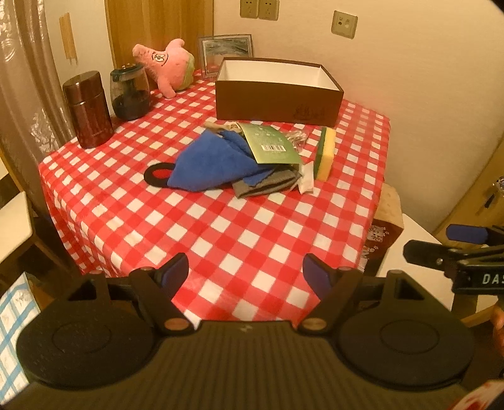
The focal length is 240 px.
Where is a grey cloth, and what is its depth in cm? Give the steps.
Pixel: (284, 177)
Edge pixels: (234, 191), (298, 172)
Apparent span = √((298 - 234)² + (191 - 172)²) = 67 px
True span ≈ 12.7 cm
Distance from the camera = focal length · true span / apparent span = 240 · 12.7 / 67 = 45.5 cm
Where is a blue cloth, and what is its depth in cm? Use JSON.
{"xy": [212, 161], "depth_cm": 42.3}
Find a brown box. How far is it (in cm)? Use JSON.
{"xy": [252, 89], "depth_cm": 54.7}
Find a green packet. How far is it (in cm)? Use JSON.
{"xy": [270, 147], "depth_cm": 46.0}
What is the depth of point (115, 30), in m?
0.491
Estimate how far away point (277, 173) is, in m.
0.439
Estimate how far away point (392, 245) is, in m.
0.737
